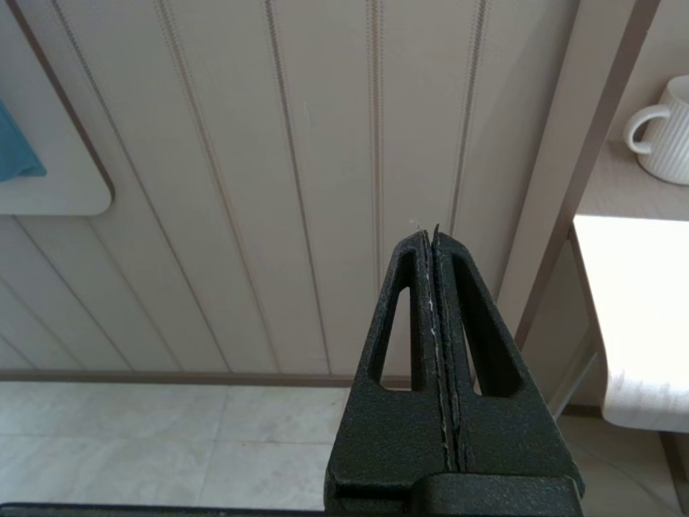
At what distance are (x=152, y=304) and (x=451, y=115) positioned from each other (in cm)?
69.3

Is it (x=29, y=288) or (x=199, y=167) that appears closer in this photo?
(x=199, y=167)

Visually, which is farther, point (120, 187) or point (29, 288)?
point (29, 288)

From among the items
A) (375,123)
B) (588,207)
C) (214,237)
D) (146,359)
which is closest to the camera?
(588,207)

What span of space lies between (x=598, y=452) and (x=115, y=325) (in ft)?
3.617

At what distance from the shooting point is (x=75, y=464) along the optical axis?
1.087 meters

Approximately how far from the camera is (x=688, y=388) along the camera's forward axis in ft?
1.151

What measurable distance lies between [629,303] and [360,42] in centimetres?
40.9

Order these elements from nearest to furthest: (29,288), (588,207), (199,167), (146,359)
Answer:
(588,207) → (199,167) → (29,288) → (146,359)

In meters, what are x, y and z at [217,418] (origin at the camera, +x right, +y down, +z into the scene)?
(-0.289, 0.367, 1.098)

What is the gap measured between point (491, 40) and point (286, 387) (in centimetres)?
87.9

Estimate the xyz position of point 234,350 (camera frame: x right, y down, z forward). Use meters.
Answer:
(-0.241, 0.202, 1.060)

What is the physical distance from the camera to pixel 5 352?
1.171 metres

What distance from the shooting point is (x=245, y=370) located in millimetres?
1116

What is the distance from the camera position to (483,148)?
63.4 cm

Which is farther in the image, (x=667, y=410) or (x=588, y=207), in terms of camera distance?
(x=588, y=207)

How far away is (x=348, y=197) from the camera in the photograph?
0.725m

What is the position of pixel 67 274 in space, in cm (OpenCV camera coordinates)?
(-51.9, 3.1, 93.1)

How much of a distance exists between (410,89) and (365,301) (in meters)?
0.427

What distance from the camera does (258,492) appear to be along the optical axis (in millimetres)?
981

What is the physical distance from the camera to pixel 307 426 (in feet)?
3.485

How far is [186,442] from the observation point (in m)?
1.074

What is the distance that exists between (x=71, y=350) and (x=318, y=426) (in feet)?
1.941
